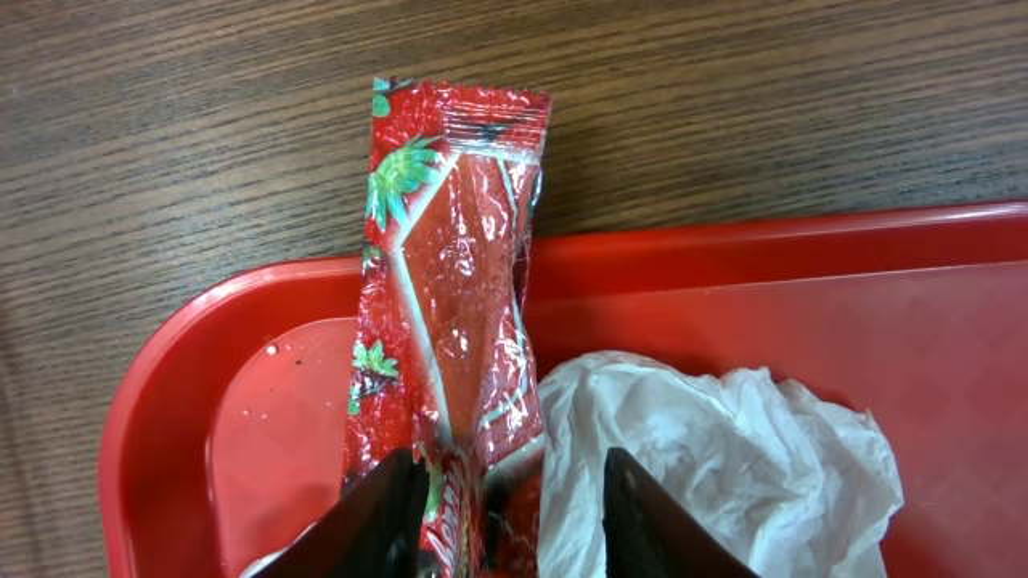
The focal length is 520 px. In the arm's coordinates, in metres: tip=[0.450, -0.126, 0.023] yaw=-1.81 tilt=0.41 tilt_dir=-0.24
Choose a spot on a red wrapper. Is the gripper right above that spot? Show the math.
Red wrapper: at (444, 400)
Going straight down, the gripper lands at: (509, 474)
Offset right in the image ≈ -0.011 m
Offset up in the image ≈ 0.016 m
Image right, in the arm's axes = (cos(yaw), sin(yaw)) = (cos(-1.81), sin(-1.81)) = (-0.237, -0.972)
Image up, in the arm's axes = (-sin(yaw), cos(yaw)) = (0.972, -0.237)
Move = offset right · image right + offset up · image up = -0.011 · (-0.237, -0.972) + 0.016 · (0.972, -0.237) = (0.018, 0.007) m
Target = tip + move = (0.450, -0.126) + (0.018, 0.007) = (0.468, -0.119) m
Length of the move = √(0.018² + 0.007²) = 0.019 m
Lined up (within 0.02 m)? 0.019 < 0.02, so yes
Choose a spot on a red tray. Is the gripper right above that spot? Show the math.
Red tray: at (864, 302)
Going straight down, the gripper lands at: (509, 474)
Offset right in the image ≈ 0.084 m
Offset up in the image ≈ 0.030 m
Image right, in the arm's axes = (cos(yaw), sin(yaw)) = (cos(-1.81), sin(-1.81)) = (-0.237, -0.972)
Image up, in the arm's axes = (-sin(yaw), cos(yaw)) = (0.972, -0.237)
Move = offset right · image right + offset up · image up = 0.084 · (-0.237, -0.972) + 0.030 · (0.972, -0.237) = (0.009, -0.089) m
Target = tip + move = (0.450, -0.126) + (0.009, -0.089) = (0.459, -0.215) m
Length of the move = √(0.009² + (-0.089)²) = 0.089 m
Lined up (within 0.02 m)? 0.089 ≥ 0.02, so no
